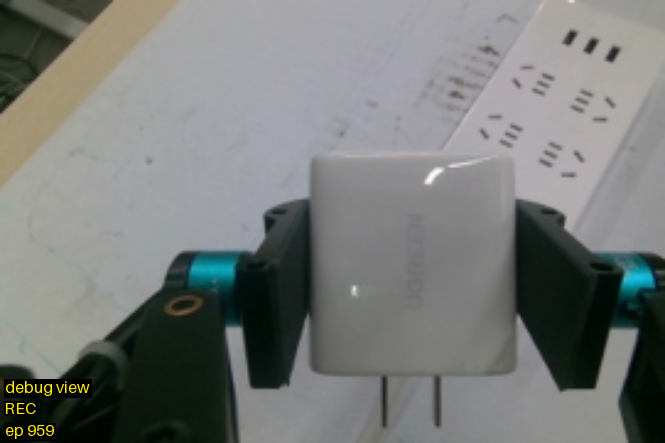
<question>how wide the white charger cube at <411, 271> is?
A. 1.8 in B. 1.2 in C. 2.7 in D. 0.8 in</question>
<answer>A</answer>
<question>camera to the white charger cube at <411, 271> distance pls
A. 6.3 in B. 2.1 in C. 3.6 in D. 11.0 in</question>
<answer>C</answer>
